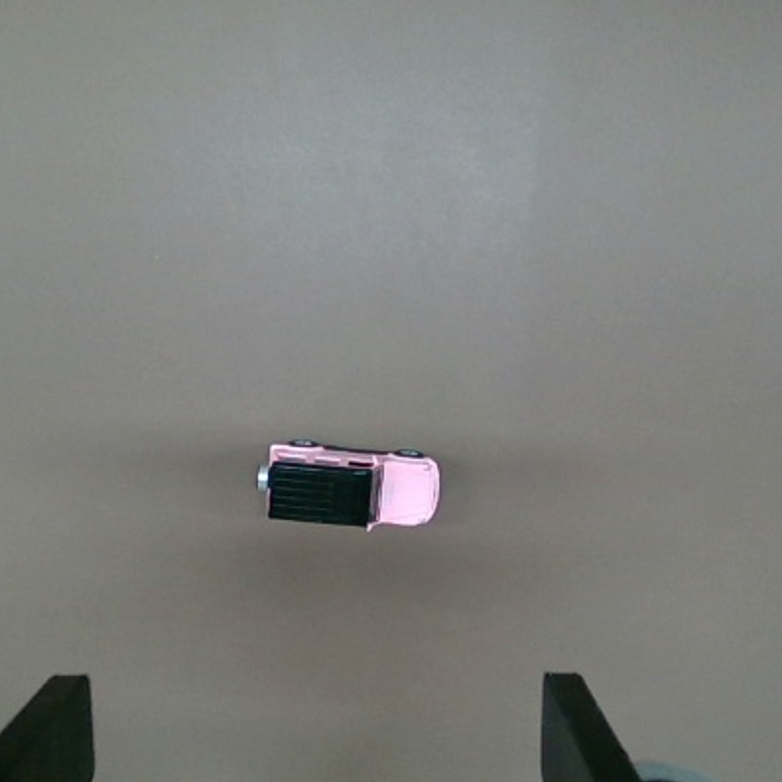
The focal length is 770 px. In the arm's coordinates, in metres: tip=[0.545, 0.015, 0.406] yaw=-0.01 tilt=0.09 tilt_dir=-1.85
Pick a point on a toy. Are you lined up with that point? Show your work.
Toy: pixel (314, 481)
Where the gripper would land: (366, 385)
Error right in the picture ≈ -0.036 m
Error up in the picture ≈ -0.058 m
Picture right, in the arm's axes = (cos(yaw), sin(yaw)) = (cos(-0.01), sin(-0.01)) = (1.000, -0.010)
Picture up, in the arm's axes = (-sin(yaw), cos(yaw)) = (0.010, 1.000)
Move = error right * picture right + error up * picture up = -0.036 * (1.000, -0.010) + (-0.058) * (0.010, 1.000) = (-0.037, -0.058) m
Goal = tip + move = (0.545, 0.015) + (-0.037, -0.058) = (0.508, -0.043) m
Distance to move = sqrt((-0.037)^2 + (-0.058)^2) = 0.069 m
Lined up (within 0.02 m)? 0.069 >= 0.02, so no
